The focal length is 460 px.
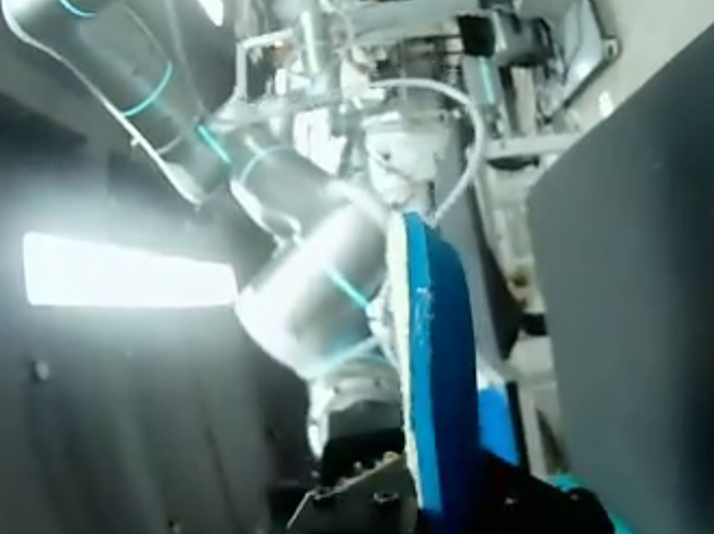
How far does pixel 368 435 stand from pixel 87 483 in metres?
3.09

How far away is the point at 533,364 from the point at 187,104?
47.83 inches

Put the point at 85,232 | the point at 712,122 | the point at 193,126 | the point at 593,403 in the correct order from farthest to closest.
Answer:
the point at 85,232 > the point at 193,126 > the point at 593,403 > the point at 712,122

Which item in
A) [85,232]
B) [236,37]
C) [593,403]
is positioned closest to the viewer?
[593,403]

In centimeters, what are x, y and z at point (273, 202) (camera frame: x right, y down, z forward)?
(-9.4, -7.2, 50.2)

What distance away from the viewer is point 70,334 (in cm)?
258.0

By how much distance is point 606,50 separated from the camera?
1403 millimetres

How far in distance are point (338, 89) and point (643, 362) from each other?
5.402 ft

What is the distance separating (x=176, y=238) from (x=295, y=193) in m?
3.87

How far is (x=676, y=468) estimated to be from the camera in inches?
10.94

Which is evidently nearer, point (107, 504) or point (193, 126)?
point (193, 126)

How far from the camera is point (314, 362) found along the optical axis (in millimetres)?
411

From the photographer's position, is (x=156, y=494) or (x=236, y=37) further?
(x=236, y=37)

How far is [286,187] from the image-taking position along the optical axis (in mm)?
490

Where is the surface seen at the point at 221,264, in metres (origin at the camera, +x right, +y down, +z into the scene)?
(-1.142, -0.026, 3.736)

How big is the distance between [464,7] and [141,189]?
2.81 meters

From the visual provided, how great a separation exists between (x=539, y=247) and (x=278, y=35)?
5.750 feet

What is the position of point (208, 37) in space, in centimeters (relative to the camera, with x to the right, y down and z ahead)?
(-175.1, -251.4, 446.3)

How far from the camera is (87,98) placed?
2.70 metres

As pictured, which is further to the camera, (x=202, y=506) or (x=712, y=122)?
(x=202, y=506)

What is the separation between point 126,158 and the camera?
3213 millimetres

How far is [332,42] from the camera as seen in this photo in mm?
1713

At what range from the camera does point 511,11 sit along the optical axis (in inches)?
68.15
